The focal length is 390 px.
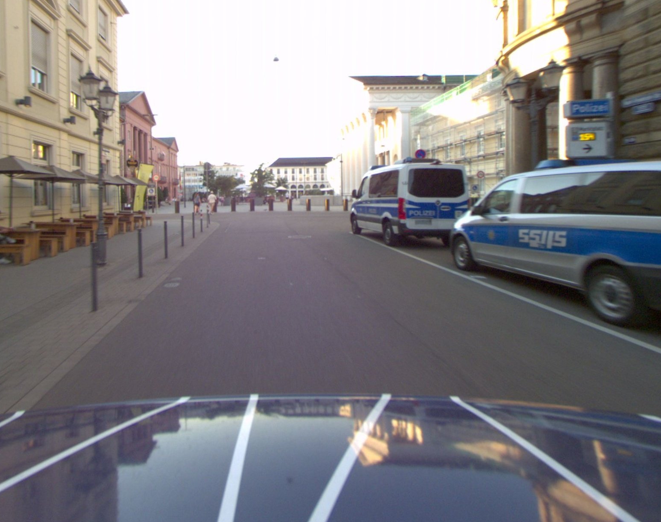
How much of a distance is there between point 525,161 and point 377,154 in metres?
61.1

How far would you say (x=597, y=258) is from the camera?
5337 mm

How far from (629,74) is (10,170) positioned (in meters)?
16.1

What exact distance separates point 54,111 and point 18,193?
11.9 feet

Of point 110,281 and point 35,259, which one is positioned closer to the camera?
point 110,281

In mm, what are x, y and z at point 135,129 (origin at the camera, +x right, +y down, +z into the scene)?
(-34893, -23190, 62161)

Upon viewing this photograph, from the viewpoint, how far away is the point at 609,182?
17.2ft

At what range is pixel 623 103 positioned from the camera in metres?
13.9

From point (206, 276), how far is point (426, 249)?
6.90 meters

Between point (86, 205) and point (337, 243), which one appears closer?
point (337, 243)

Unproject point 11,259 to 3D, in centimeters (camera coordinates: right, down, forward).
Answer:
(-715, 3, 766)

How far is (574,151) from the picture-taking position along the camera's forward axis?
40.4 feet

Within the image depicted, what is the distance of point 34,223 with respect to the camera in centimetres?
1061

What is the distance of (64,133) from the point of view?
12.0 m

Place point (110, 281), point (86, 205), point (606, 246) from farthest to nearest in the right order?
1. point (86, 205)
2. point (110, 281)
3. point (606, 246)

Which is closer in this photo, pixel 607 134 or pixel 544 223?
pixel 544 223

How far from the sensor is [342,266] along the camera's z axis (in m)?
9.11

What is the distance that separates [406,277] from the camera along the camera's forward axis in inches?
321

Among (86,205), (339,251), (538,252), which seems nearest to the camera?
(538,252)

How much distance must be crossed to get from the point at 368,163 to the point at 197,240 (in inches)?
2245

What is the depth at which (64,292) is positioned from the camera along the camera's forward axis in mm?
6466

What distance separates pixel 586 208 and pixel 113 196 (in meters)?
18.4

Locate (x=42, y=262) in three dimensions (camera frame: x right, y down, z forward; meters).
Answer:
(-7.29, 0.11, 8.79)
